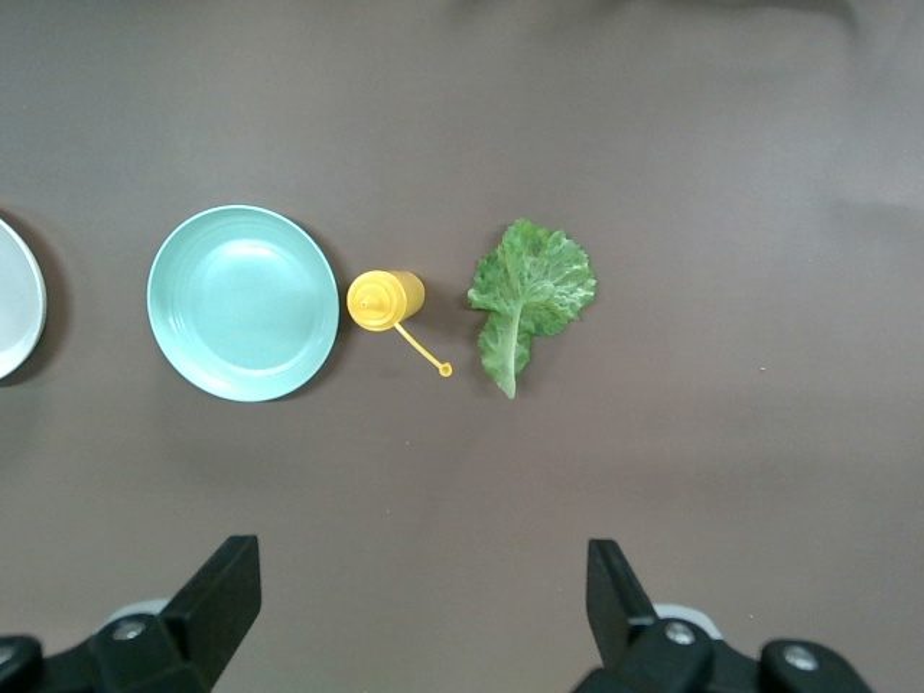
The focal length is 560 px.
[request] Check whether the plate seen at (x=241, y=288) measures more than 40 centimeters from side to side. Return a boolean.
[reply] False
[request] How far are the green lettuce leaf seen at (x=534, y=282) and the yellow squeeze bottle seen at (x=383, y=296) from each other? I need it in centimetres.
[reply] 18.1 centimeters.
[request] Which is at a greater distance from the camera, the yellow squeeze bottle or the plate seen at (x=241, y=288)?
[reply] The plate.
